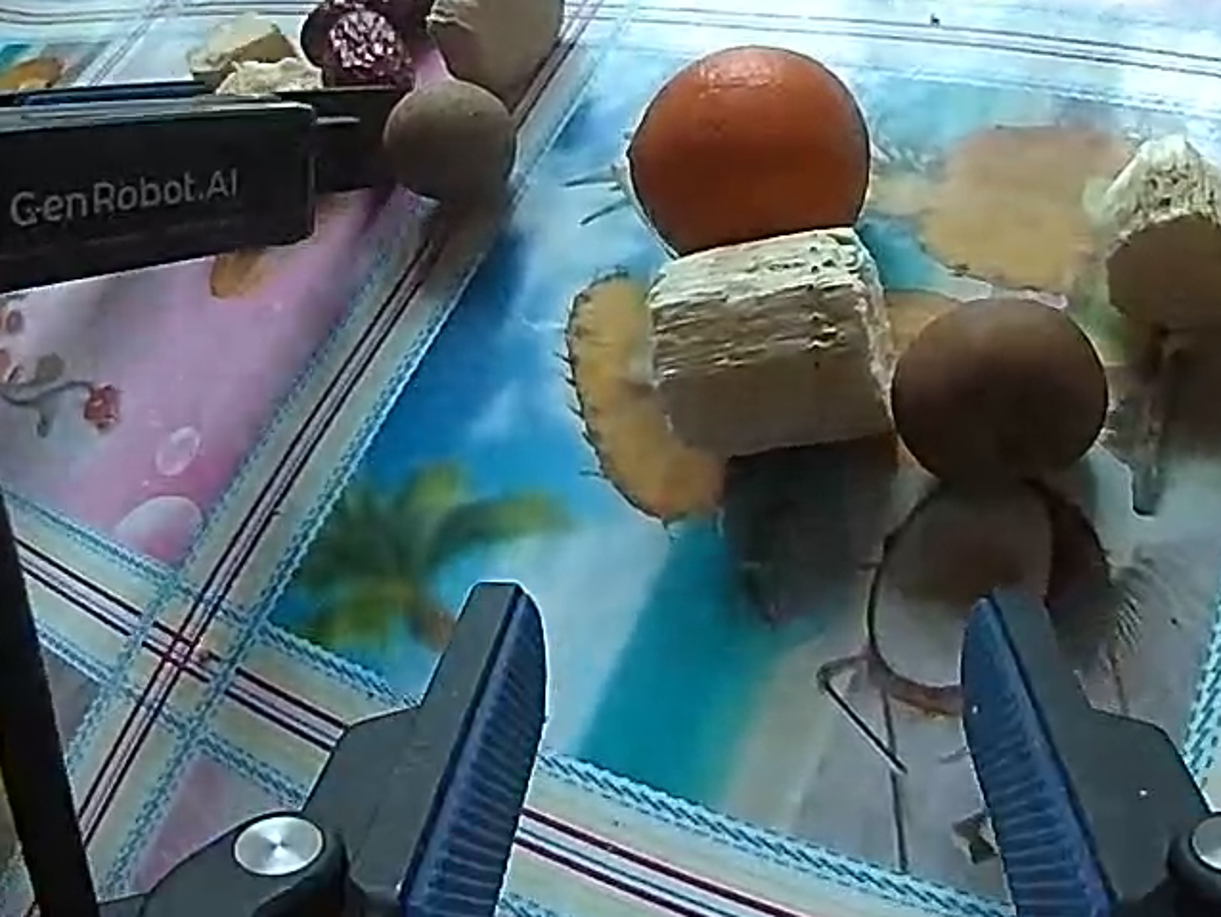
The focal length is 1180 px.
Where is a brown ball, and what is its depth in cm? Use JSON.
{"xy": [1007, 383], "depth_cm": 13.7}
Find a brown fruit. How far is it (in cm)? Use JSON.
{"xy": [751, 142], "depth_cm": 15.8}
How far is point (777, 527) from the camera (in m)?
0.155
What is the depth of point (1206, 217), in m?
0.139
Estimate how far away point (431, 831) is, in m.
0.081
